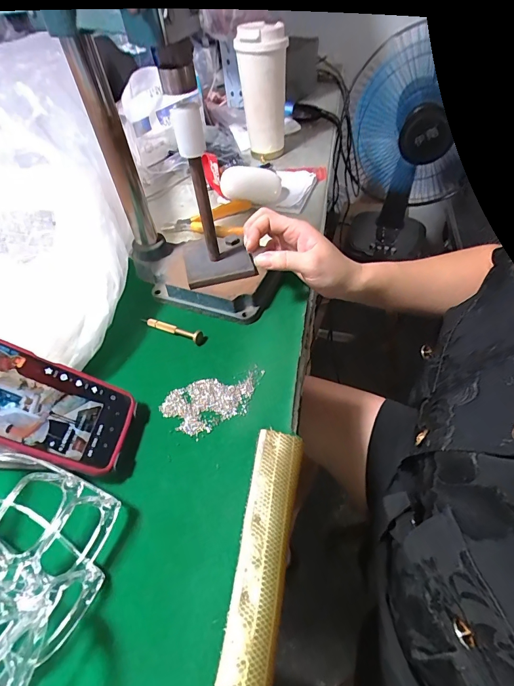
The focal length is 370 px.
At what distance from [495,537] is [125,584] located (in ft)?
0.82

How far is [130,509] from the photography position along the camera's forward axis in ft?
1.02

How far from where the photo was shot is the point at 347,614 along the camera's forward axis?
87.8cm

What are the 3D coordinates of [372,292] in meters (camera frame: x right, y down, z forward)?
(0.130, -0.056, 0.418)

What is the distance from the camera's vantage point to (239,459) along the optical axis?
33.4 cm

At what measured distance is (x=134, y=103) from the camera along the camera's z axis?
0.68 m

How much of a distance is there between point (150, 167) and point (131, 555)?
666 mm

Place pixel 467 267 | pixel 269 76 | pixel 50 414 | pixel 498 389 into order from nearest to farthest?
pixel 498 389 → pixel 50 414 → pixel 467 267 → pixel 269 76

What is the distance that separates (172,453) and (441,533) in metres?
0.22

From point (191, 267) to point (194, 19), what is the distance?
9.18 inches

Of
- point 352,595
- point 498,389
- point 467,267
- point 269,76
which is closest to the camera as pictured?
point 498,389

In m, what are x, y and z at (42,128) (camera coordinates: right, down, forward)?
(-0.250, -0.251, 0.435)

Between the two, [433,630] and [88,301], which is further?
[88,301]

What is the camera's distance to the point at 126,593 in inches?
10.84

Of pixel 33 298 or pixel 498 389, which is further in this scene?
pixel 33 298

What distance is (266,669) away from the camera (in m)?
0.24

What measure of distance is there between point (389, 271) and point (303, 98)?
75.1cm

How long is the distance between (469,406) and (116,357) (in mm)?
354

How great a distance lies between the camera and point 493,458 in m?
0.20

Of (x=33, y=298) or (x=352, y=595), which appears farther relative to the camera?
(x=352, y=595)

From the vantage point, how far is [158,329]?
44.2cm

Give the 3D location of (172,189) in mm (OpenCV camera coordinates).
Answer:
(-159, -286, 696)

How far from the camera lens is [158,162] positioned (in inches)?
28.31
